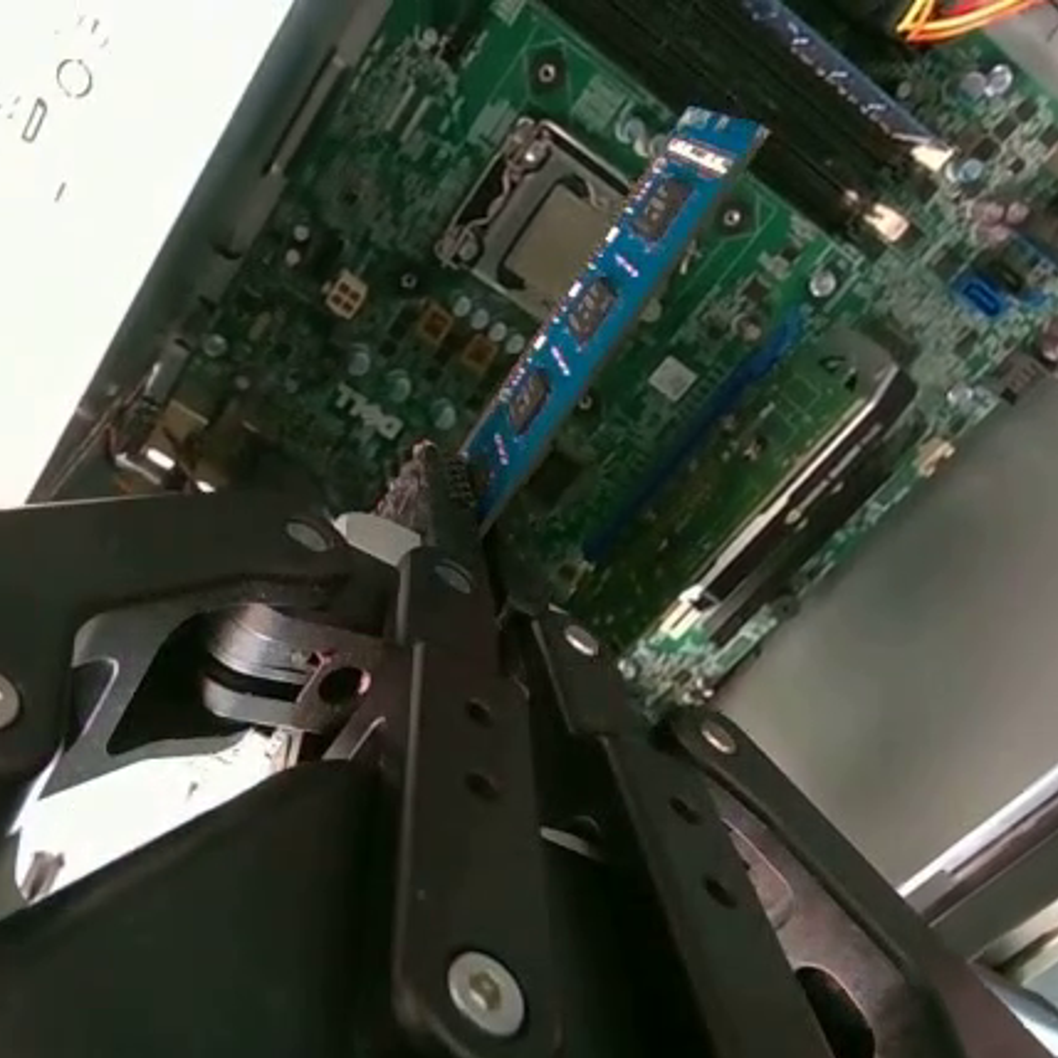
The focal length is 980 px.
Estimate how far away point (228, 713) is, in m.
0.11
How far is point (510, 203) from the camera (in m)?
0.31
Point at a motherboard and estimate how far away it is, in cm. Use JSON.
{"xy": [866, 302], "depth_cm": 32.5}
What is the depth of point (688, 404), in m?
0.34
